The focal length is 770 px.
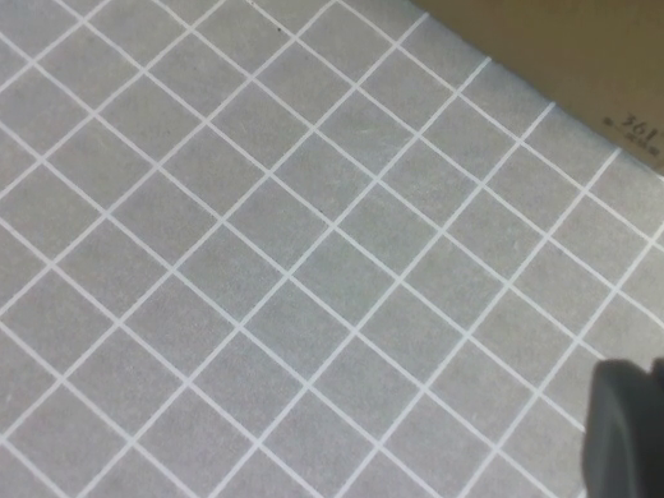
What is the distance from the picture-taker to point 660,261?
1.461 ft

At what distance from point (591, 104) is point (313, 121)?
165 millimetres

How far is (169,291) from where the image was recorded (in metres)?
0.413

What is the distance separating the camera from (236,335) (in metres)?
0.408

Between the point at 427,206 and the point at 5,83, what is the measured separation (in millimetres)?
249

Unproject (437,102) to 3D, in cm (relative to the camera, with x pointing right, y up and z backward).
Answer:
(6.4, 8.9, -46.8)

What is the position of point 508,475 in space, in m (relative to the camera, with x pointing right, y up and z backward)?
(0.092, -0.118, -0.395)

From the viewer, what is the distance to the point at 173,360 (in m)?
0.400

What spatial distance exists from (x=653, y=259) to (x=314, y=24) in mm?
246

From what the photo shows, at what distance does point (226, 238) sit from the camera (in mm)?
426

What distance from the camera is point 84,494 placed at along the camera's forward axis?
1.228ft

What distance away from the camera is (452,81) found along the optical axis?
18.67 inches

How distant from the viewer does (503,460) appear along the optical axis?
0.397 metres

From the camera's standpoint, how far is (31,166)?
1.412ft

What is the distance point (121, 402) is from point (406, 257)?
0.171 m

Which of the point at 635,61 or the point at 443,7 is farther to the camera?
the point at 443,7

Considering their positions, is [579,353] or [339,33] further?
[339,33]

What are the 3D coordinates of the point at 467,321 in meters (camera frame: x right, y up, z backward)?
(0.075, -0.040, -0.422)

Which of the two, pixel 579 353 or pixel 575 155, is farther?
pixel 575 155

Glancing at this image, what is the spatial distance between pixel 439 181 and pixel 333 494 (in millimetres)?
187

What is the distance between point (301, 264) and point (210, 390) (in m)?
0.084
